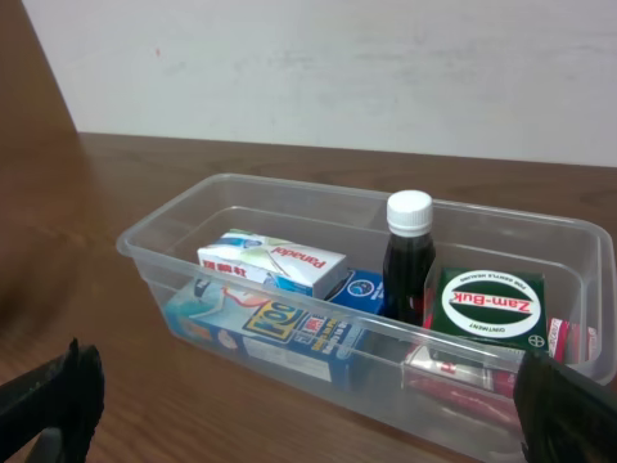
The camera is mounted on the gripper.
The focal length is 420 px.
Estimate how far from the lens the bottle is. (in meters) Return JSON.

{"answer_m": 0.278}

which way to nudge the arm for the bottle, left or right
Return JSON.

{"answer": "right"}

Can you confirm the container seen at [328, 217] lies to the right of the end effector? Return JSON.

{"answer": true}

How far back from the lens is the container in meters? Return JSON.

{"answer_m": 0.359}

